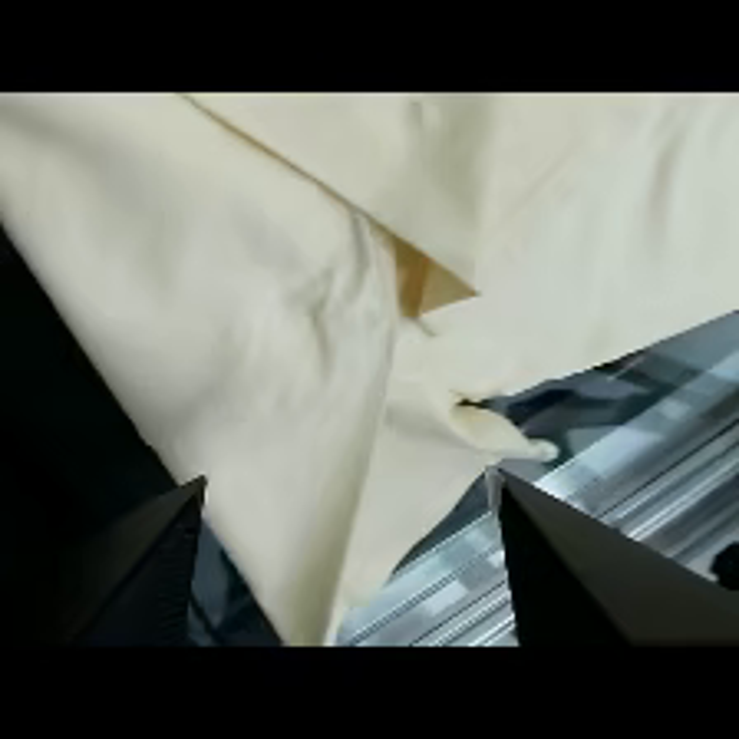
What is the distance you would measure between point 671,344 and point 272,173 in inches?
11.07

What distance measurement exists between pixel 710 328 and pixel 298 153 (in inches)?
11.76

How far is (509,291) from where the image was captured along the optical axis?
28.8 cm

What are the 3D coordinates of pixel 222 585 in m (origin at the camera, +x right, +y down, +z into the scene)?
(-0.049, 0.083, 0.323)

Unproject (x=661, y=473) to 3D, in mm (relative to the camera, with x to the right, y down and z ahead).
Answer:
(201, 58, 502)

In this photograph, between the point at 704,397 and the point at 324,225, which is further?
the point at 704,397

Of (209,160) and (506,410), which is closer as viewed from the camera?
(209,160)

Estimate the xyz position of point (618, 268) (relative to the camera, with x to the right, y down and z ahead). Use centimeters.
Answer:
(10.9, -4.5, 31.5)

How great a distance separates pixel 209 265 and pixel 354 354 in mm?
66

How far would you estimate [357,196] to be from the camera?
0.227 meters

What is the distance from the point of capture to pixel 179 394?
0.787 ft

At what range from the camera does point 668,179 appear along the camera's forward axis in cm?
29.8

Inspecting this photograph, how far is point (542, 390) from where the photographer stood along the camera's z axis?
1.232 ft

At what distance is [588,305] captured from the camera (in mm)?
320

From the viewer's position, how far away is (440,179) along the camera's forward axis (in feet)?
0.784

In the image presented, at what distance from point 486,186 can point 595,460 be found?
0.782 ft

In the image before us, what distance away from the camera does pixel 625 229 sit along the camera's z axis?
30.2 centimetres

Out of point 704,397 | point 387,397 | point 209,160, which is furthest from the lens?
point 704,397

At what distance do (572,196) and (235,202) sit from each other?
0.412 ft

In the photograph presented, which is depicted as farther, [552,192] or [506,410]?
[506,410]

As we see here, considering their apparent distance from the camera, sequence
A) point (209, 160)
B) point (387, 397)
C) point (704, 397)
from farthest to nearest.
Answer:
point (704, 397) → point (387, 397) → point (209, 160)

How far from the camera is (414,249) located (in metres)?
0.253

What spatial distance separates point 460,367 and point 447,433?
3.7 cm
